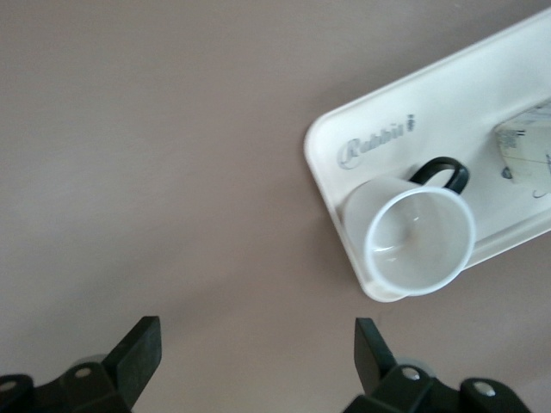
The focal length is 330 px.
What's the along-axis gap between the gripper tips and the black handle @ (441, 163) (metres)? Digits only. 0.168
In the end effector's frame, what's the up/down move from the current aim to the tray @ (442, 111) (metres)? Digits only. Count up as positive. +0.147
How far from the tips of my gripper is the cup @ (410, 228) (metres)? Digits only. 0.254
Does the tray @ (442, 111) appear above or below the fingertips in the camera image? Above
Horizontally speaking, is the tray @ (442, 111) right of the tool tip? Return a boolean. True
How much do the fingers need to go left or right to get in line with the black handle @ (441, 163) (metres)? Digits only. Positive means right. +0.169
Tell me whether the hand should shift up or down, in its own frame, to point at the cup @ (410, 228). up
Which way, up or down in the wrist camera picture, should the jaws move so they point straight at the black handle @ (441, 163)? up
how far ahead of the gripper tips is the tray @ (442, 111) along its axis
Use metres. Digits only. 0.186
